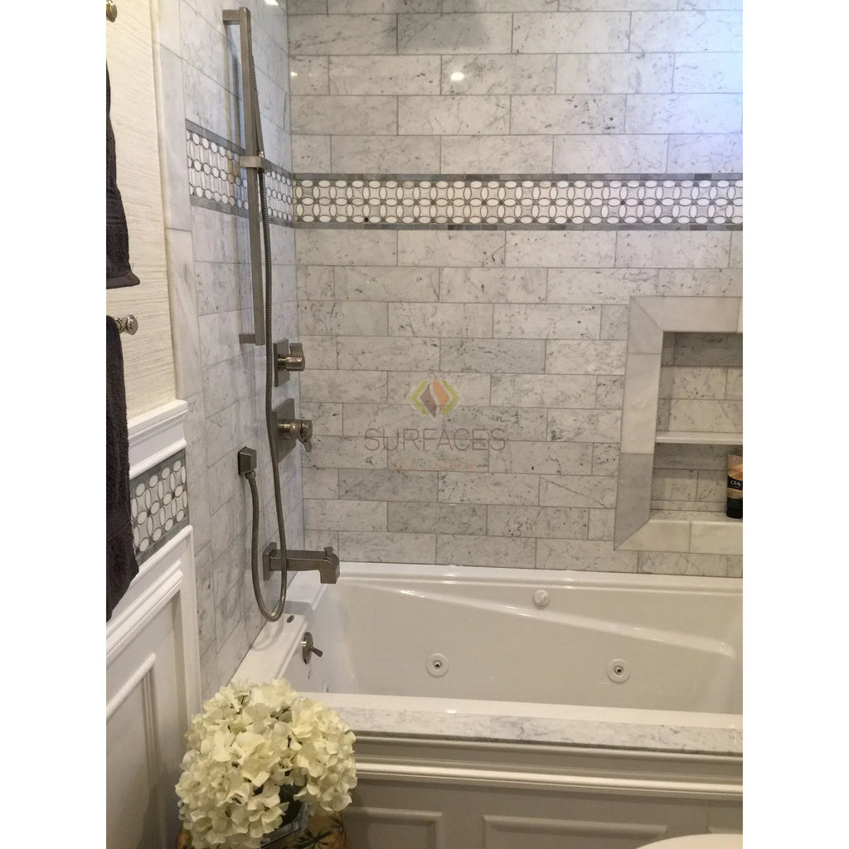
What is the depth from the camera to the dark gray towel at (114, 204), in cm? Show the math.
Edges: (107, 65), (107, 289)
True size across the line of sight ≈ 28.4 cm
Apparent size = 289 - 65 = 224 px
Focal length ≈ 720 px
Distance = focal length × true size / apparent size = 720 × 28.4 / 224 = 91.3 cm
